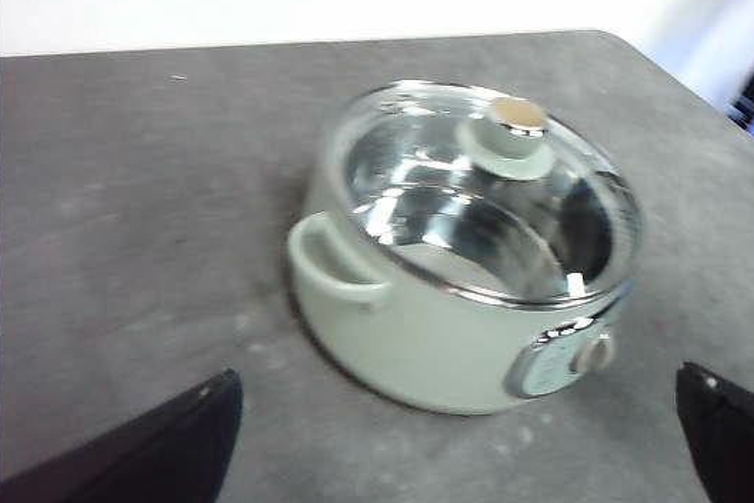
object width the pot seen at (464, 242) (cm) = 22
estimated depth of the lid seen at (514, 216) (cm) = 57
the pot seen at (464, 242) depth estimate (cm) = 57
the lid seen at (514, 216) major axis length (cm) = 23
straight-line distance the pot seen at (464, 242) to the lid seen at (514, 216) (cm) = 5
